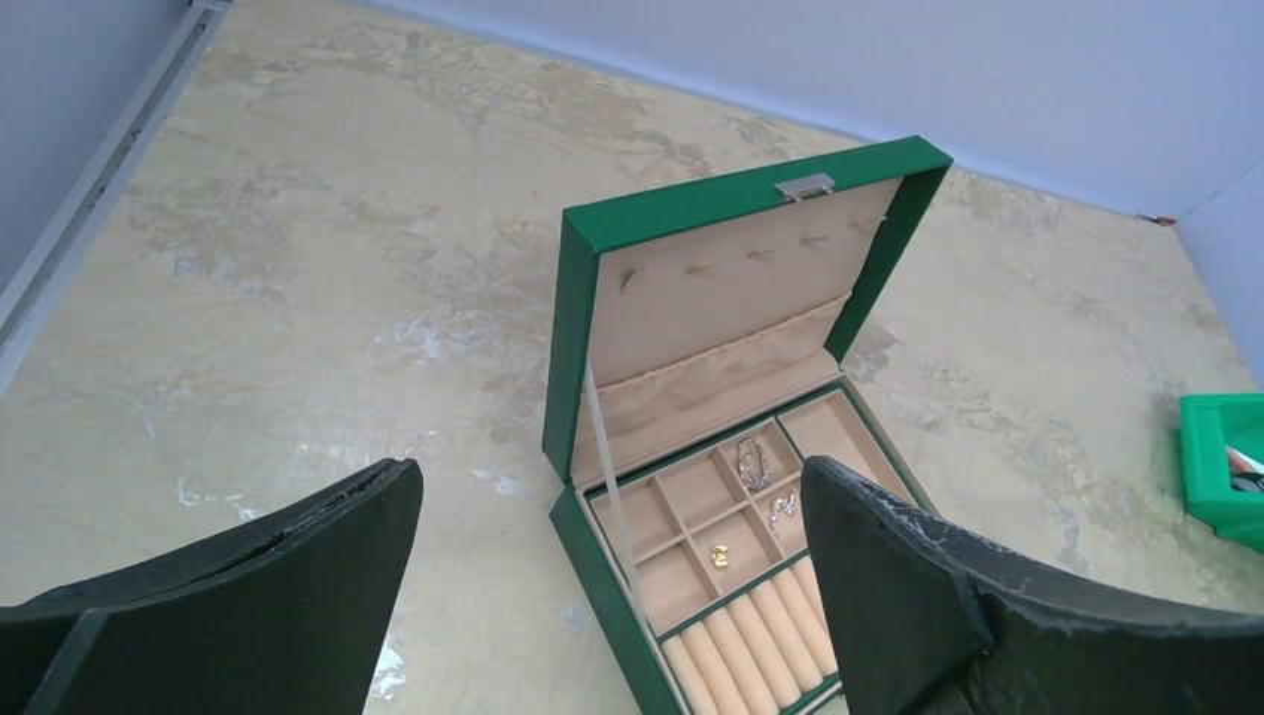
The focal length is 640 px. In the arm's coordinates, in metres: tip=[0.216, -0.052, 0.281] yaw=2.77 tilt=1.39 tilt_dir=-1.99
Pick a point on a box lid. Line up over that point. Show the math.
Box lid: pixel (726, 268)
Where the gripper would land: (498, 641)
Gap right in the image: about 0.085 m
Gap up in the image: about 0.162 m
Image right, in the arm's axes = (cos(yaw), sin(yaw)) = (cos(2.77), sin(2.77)) = (-0.932, 0.363)
Image up, in the arm's axes = (-sin(yaw), cos(yaw)) = (-0.363, -0.932)
Move = gap right * image right + gap up * image up = 0.085 * (-0.932, 0.363) + 0.162 * (-0.363, -0.932) = (-0.138, -0.120) m
New position = tip + move = (0.216, -0.052) + (-0.138, -0.120) = (0.078, -0.172) m
Distance to move = sqrt((-0.138)^2 + (-0.120)^2) = 0.183 m
Lined up already (within 0.02 m)? 0.183 >= 0.02, so no
